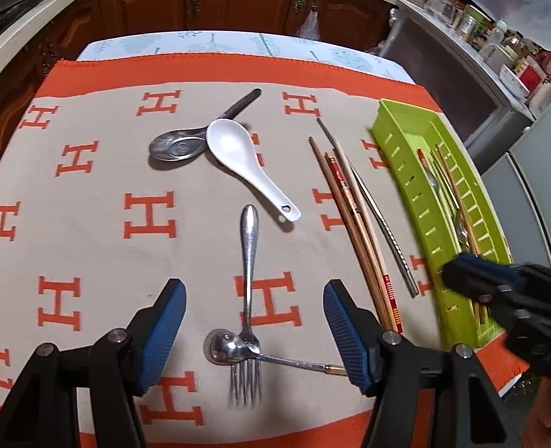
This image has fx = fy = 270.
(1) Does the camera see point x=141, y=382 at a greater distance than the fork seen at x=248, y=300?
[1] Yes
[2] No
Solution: [2]
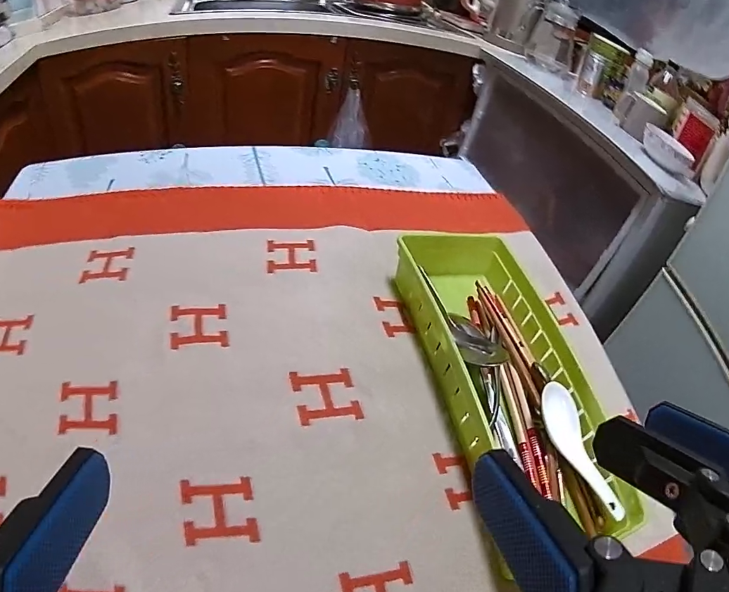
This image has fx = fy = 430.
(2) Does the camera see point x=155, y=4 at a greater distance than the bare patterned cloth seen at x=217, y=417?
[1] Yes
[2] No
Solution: [1]
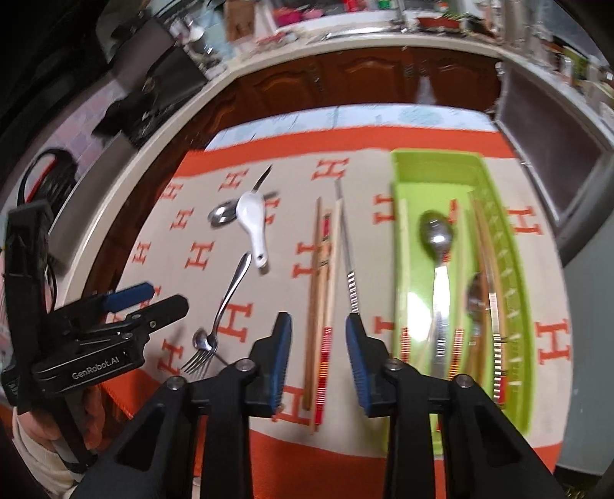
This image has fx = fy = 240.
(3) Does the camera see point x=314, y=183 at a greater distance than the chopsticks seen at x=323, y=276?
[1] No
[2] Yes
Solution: [2]
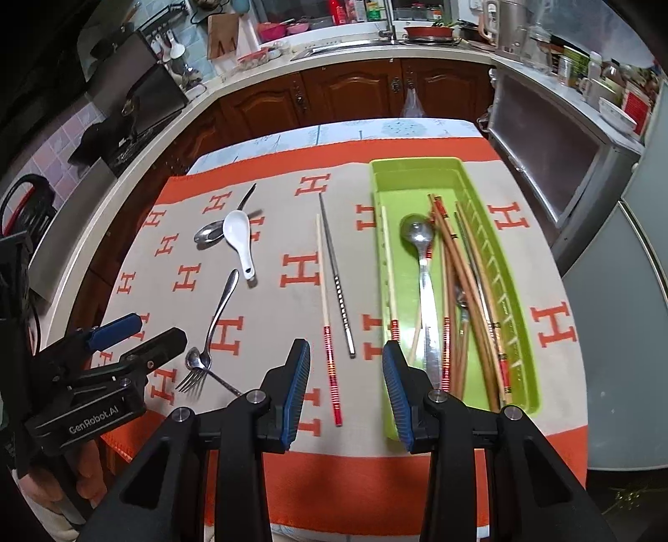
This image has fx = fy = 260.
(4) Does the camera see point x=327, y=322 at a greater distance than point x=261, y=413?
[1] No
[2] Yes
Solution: [2]
